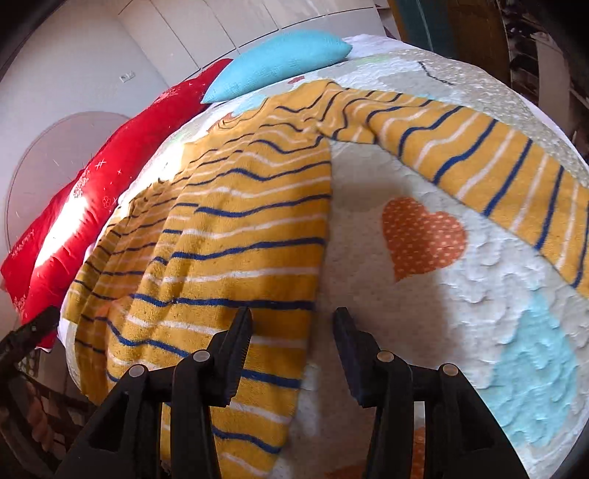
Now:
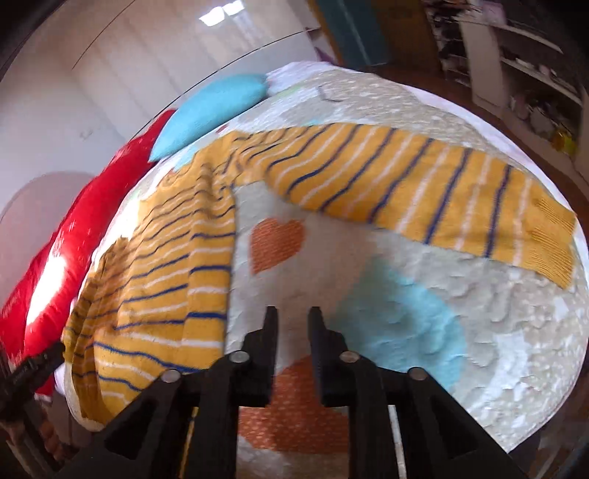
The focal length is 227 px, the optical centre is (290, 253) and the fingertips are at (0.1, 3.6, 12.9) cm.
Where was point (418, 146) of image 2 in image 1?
[554, 170]
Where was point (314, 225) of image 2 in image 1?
[476, 228]
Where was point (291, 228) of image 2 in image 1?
[445, 222]
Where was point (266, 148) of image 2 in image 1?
[388, 108]
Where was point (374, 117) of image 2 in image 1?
[499, 116]
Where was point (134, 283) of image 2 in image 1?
[168, 239]
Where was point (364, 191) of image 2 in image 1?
[524, 205]
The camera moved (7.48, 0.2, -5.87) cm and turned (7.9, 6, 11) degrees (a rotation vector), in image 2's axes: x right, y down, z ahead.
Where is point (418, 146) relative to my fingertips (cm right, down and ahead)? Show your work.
In image 1: (554, 170)
Lens distortion: too large to triangulate
Estimated depth ≈ 17.1 cm
Right of the camera ≈ 12.0 cm
Down from the camera ≈ -10.1 cm
From the fingertips = (right, down, depth) - fingertips = (12.0, -10.1, 17.1) - (0.1, 3.6, 12.9) = (11.9, -13.7, 4.2) cm
Would the fingertips close on that exact spot? no
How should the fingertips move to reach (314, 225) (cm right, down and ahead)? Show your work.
In image 1: (476, 228)
Lens distortion: too large to triangulate
Estimated depth ≈ 17.2 cm
Right of the camera = (x - centre x) · depth / focal length = (314 - 290) · 17.2 / 227 = 1.8 cm
Down from the camera = (y - centre y) · depth / focal length = (225 - 253) · 17.2 / 227 = -2.1 cm
From the fingertips = (right, down, depth) - fingertips = (1.8, -2.1, 17.2) - (0.1, 3.6, 12.9) = (1.7, -5.7, 4.3) cm
Would the fingertips close on that exact spot? no
